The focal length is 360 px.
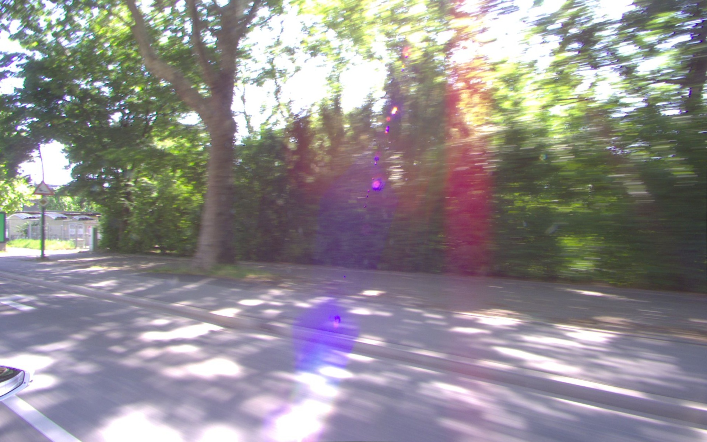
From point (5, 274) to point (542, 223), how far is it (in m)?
17.2

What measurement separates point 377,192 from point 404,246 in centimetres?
188

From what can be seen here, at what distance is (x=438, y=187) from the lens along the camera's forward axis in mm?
10134

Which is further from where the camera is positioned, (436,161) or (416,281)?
(436,161)

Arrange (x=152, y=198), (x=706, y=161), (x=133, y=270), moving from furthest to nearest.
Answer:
(x=152, y=198) > (x=133, y=270) > (x=706, y=161)

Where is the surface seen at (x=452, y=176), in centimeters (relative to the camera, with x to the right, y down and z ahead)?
(263, -131, 971)

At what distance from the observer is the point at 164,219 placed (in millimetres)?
18306

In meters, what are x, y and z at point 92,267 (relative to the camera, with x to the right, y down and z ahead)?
(-9.51, 1.38, 13.14)

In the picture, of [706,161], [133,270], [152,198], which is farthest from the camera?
[152,198]

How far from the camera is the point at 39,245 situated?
26404 mm

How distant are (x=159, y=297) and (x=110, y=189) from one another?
1602 centimetres

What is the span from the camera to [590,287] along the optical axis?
8270 millimetres

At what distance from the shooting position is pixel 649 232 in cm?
774

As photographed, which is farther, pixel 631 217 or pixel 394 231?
pixel 394 231

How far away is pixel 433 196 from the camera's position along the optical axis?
978cm

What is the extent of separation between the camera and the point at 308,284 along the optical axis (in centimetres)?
879

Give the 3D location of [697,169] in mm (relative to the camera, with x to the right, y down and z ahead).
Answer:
(6908, -1114, 7271)

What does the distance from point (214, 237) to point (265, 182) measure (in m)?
4.17

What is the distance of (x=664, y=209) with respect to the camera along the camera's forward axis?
755cm

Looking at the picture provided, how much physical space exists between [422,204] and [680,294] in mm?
6030

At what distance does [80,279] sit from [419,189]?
10118 millimetres

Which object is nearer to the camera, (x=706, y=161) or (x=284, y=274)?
(x=706, y=161)

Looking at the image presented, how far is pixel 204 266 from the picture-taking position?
10.2 m
